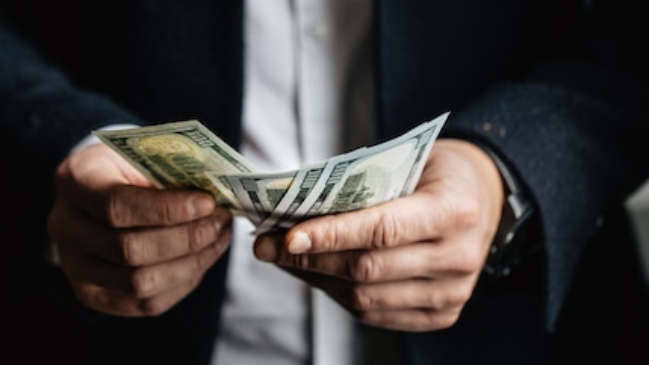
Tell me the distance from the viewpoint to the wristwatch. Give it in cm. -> 58.8cm
